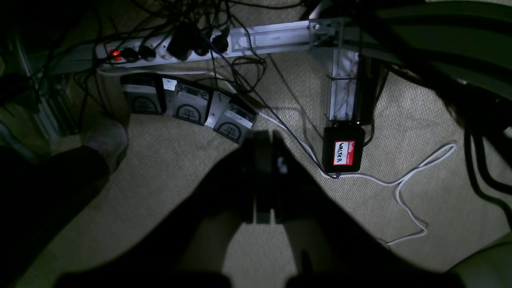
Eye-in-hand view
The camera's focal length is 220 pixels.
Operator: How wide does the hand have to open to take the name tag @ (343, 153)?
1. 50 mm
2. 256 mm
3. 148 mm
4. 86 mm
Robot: 1. 50 mm
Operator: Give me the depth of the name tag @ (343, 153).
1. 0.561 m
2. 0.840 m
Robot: 1. 0.561 m
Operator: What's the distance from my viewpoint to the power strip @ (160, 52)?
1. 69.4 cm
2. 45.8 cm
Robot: 2. 45.8 cm
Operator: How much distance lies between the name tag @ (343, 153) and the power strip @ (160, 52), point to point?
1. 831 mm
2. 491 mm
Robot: 2. 491 mm
